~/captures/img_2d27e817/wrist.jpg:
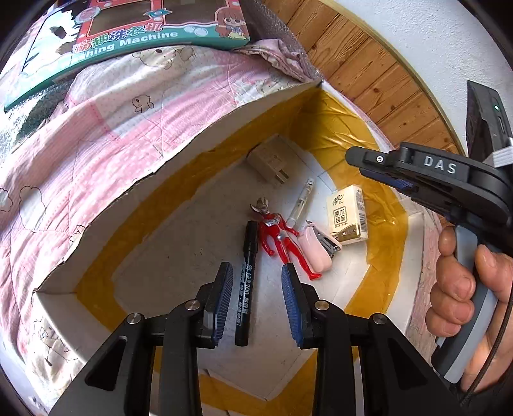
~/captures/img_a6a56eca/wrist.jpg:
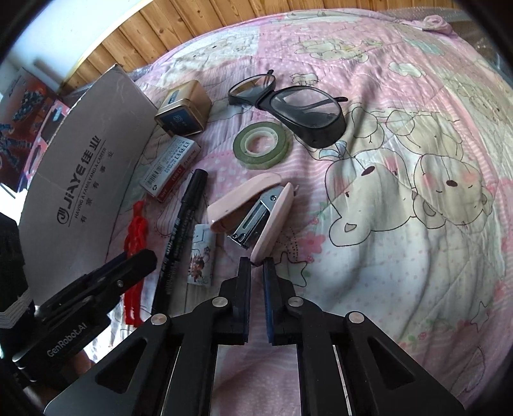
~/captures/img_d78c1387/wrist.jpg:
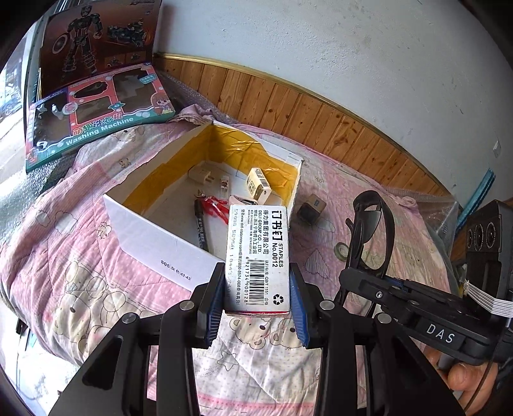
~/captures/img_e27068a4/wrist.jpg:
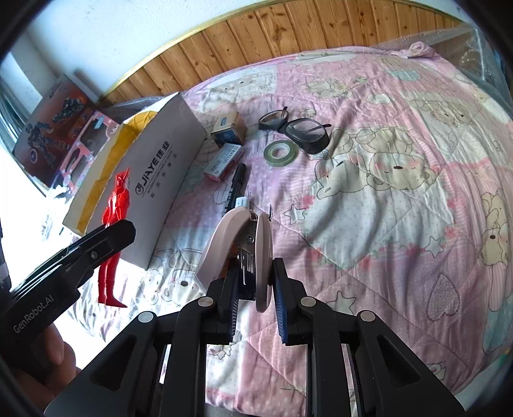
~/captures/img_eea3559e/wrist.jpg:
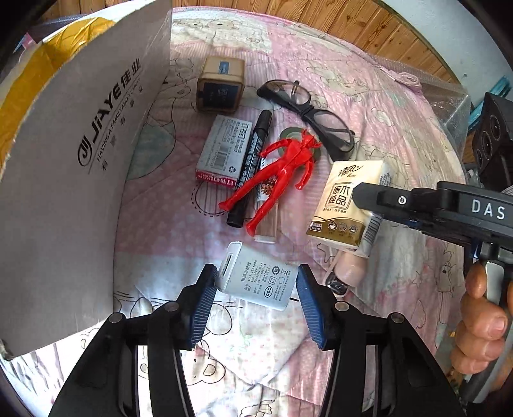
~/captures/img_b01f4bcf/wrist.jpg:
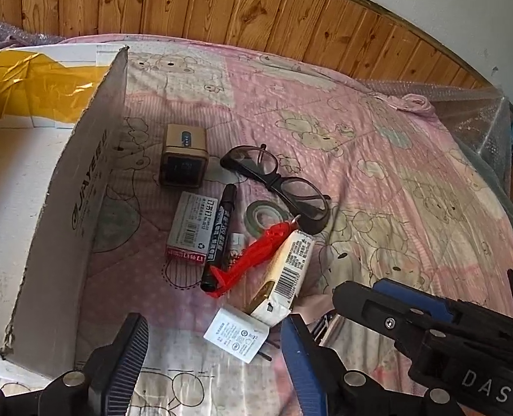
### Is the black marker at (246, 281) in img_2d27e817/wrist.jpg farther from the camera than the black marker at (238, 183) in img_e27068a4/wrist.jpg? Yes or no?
No

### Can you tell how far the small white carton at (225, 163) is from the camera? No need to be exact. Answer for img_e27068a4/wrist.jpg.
Approximately 31 cm

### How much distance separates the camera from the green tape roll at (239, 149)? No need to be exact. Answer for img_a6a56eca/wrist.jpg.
Approximately 17 cm

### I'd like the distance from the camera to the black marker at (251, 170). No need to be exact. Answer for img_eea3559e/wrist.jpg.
Approximately 17 cm

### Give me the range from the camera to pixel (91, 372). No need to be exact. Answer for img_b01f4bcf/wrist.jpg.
Approximately 7 cm

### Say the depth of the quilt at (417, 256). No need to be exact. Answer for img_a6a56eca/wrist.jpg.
Approximately 10 cm

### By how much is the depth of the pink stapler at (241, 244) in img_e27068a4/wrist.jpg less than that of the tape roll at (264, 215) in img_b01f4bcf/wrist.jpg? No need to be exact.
21 cm

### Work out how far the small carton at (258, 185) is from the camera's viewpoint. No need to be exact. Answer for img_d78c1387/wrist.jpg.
Approximately 41 cm

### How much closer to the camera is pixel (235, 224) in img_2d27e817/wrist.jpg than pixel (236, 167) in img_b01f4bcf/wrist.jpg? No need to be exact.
14 cm

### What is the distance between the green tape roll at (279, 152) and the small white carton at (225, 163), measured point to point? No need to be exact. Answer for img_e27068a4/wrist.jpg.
Approximately 9 cm

